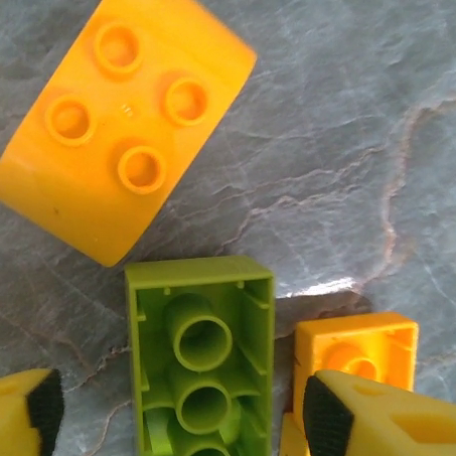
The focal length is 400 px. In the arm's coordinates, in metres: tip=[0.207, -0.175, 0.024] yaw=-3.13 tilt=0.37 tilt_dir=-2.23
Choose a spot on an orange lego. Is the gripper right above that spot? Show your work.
Orange lego: at (153, 72)
Where the gripper would land: (183, 389)
Error right in the picture ≈ -0.006 m
Error up in the picture ≈ 0.070 m
Picture right, in the arm's axes = (cos(yaw), sin(yaw)) = (cos(-3.13), sin(-3.13)) = (-1.000, -0.012)
Picture up, in the arm's axes = (-sin(yaw), cos(yaw)) = (0.012, -1.000)
Move = error right × picture right + error up × picture up = -0.006 × (-1.000, -0.012) + 0.070 × (0.012, -1.000) = (0.007, -0.070) m
Target = tip + move = (0.207, -0.175) + (0.007, -0.070) = (0.214, -0.245) m
Length of the move = √(0.007² + (-0.070)²) = 0.070 m
Lined up (within 0.02 m)? 0.070 ≥ 0.02, so no
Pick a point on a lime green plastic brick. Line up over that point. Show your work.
Lime green plastic brick: at (201, 312)
Where the gripper would land: (183, 389)
Error right in the picture ≈ 0.003 m
Error up in the picture ≈ 0.021 m
Picture right, in the arm's axes = (cos(yaw), sin(yaw)) = (cos(-3.13), sin(-3.13)) = (-1.000, -0.012)
Picture up, in the arm's axes = (-sin(yaw), cos(yaw)) = (0.012, -1.000)
Move = error right × picture right + error up × picture up = 0.003 × (-1.000, -0.012) + 0.021 × (0.012, -1.000) = (-0.003, -0.021) m
Target = tip + move = (0.207, -0.175) + (-0.003, -0.021) = (0.204, -0.196) m
Length of the move = √((-0.003)² + (-0.021)²) = 0.021 m
Lined up before moving (within 0.02 m)? 0.021 ≥ 0.02, so no
